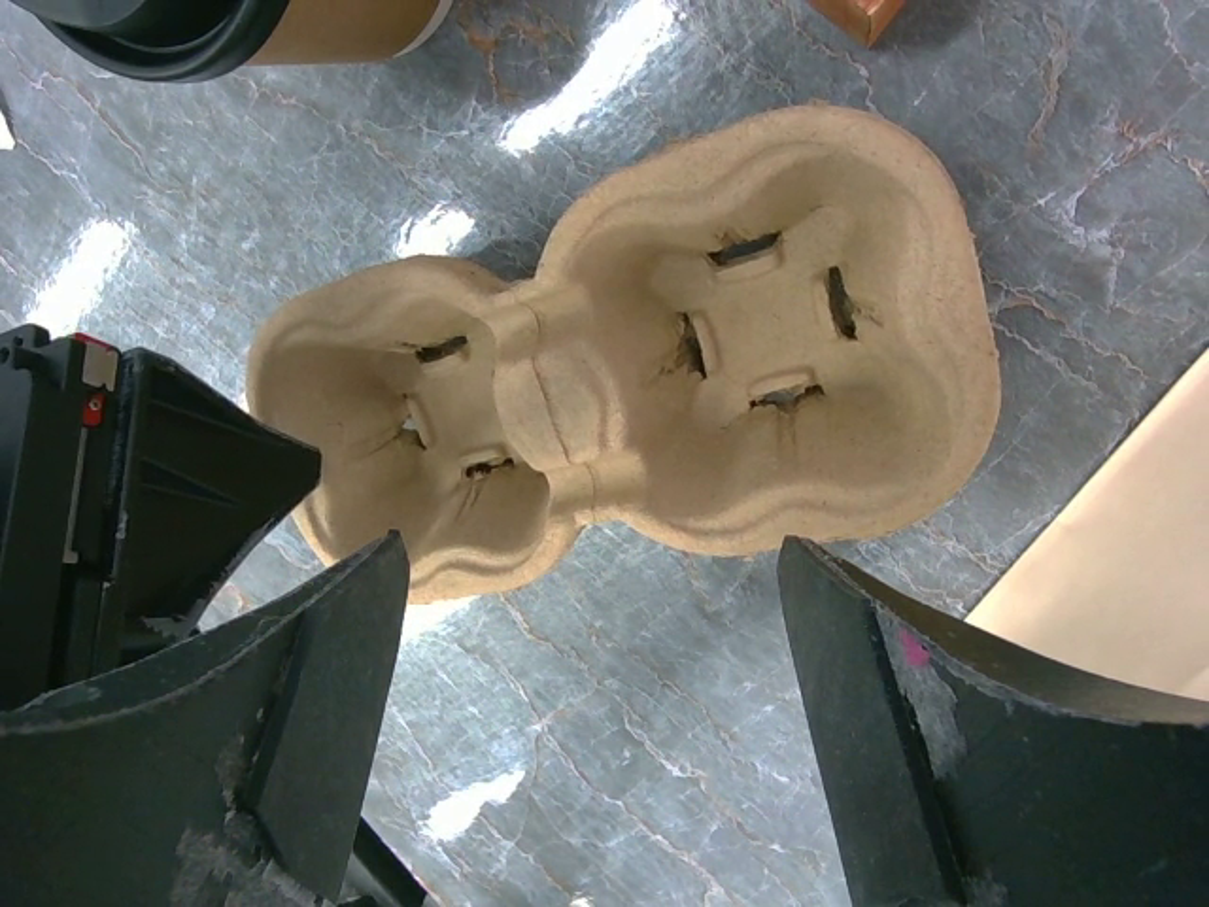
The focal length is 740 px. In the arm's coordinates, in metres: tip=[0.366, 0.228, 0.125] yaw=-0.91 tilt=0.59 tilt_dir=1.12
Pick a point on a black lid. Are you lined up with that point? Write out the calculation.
Black lid: at (144, 38)
Where the gripper would land: (660, 449)
Gap right in the image ≈ -0.103 m
Gap up in the image ≈ 0.100 m
Image right, in the arm's axes = (cos(yaw), sin(yaw)) = (cos(-0.91), sin(-0.91)) = (0.614, -0.790)
Image up, in the arm's axes = (-sin(yaw), cos(yaw)) = (0.790, 0.614)
Move = gap right × image right + gap up × image up = -0.103 × (0.614, -0.790) + 0.100 × (0.790, 0.614) = (0.016, 0.143) m
New position = tip + move = (0.366, 0.228) + (0.016, 0.143) = (0.382, 0.371) m
Length of the move = √(0.016² + 0.143²) = 0.144 m
Lined up (within 0.02 m)? 0.144 ≥ 0.02, so no
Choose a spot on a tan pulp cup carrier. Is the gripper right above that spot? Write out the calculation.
Tan pulp cup carrier: at (741, 359)
Where the gripper would land: (660, 449)
Gap right in the image ≈ 0.019 m
Gap up in the image ≈ 0.021 m
Image right, in the arm's axes = (cos(yaw), sin(yaw)) = (cos(-0.91), sin(-0.91)) = (0.614, -0.790)
Image up, in the arm's axes = (-sin(yaw), cos(yaw)) = (0.790, 0.614)
Move = gap right × image right + gap up × image up = 0.019 × (0.614, -0.790) + 0.021 × (0.790, 0.614) = (0.028, -0.002) m
New position = tip + move = (0.366, 0.228) + (0.028, -0.002) = (0.394, 0.226) m
Length of the move = √(0.028² + (-0.002)²) = 0.028 m
Lined up (within 0.02 m)? 0.028 ≥ 0.02, so no
